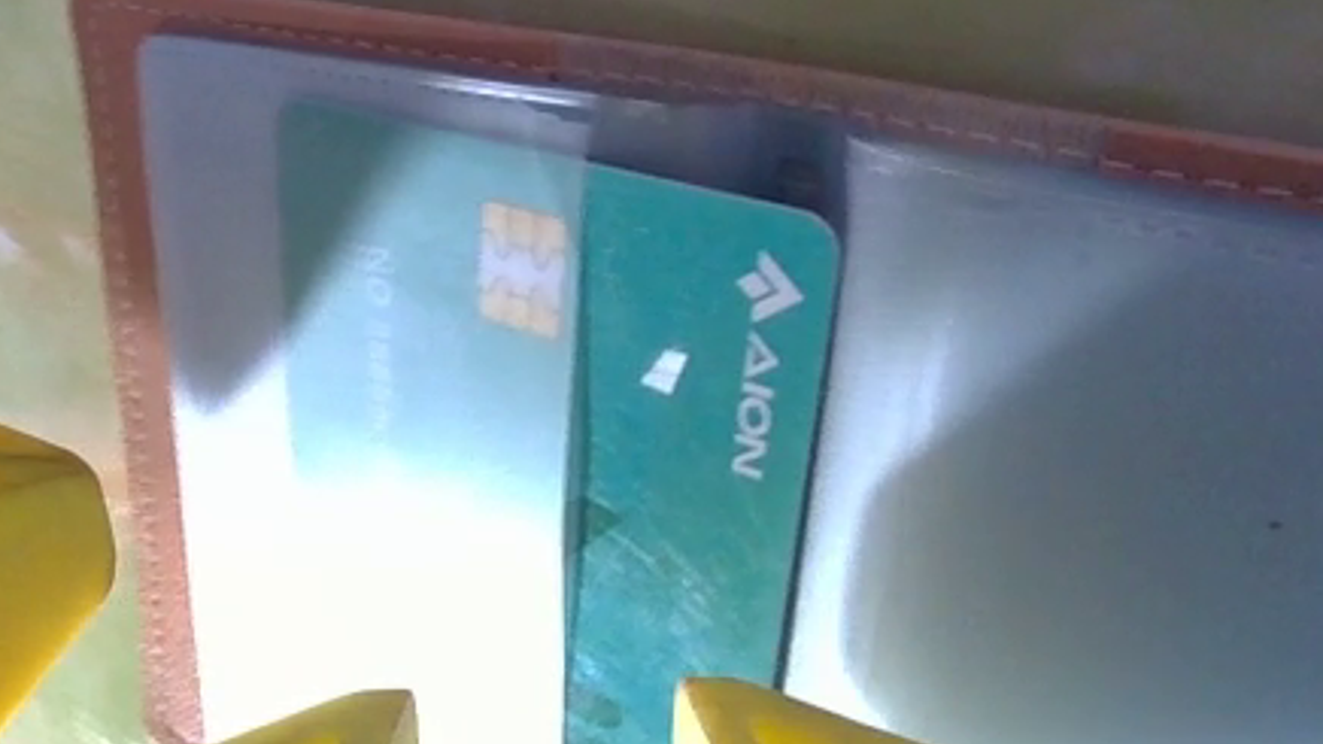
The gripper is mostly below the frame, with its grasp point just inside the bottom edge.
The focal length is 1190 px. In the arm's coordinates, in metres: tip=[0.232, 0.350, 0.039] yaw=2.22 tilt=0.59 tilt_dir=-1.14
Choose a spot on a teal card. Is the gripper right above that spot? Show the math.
Teal card: at (699, 520)
Spot straight below the gripper: (637, 644)
Offset right in the picture ≈ 0.006 m
Offset up in the picture ≈ 0.014 m
Picture right, in the arm's axes = (cos(yaw), sin(yaw)) = (cos(2.22), sin(2.22)) = (-0.605, 0.797)
Picture up, in the arm's axes = (-sin(yaw), cos(yaw)) = (-0.797, -0.605)
Move = offset right × picture right + offset up × picture up = 0.006 × (-0.605, 0.797) + 0.014 × (-0.797, -0.605) = (-0.015, -0.004) m
Target = tip + move = (0.232, 0.350) + (-0.015, -0.004) = (0.217, 0.346) m
Distance to move = √((-0.015)² + (-0.004)²) = 0.016 m
Lined up (within 0.02 m)? 0.016 < 0.02, so yes
